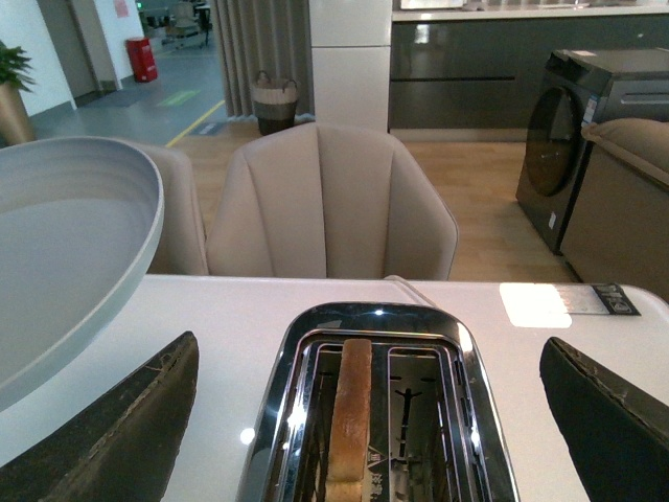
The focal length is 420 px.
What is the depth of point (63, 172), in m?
0.264
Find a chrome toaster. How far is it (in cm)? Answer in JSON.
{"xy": [469, 417], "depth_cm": 25.6}
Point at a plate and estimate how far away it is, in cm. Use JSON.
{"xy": [73, 241], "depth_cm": 24.8}
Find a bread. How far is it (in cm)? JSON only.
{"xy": [350, 417], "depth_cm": 20.7}
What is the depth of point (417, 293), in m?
0.648
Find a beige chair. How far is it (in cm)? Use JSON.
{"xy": [329, 205], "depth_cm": 87.7}
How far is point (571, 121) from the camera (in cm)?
180.9
